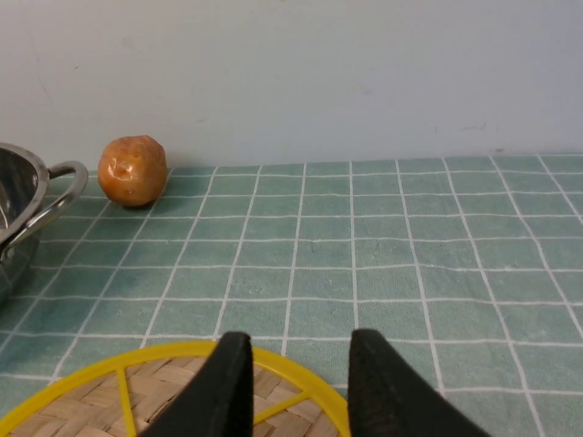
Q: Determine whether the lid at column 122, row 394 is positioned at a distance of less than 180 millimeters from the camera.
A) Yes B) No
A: B
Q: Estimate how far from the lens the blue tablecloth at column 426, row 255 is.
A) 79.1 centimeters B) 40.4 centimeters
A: B
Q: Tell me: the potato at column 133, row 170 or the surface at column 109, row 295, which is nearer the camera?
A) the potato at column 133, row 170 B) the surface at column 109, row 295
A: B
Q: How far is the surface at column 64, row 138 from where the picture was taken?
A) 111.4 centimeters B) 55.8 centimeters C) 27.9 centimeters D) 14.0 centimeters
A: B
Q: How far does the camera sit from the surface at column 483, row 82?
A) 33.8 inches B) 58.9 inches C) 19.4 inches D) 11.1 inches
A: C
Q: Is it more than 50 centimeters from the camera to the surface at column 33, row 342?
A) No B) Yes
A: A
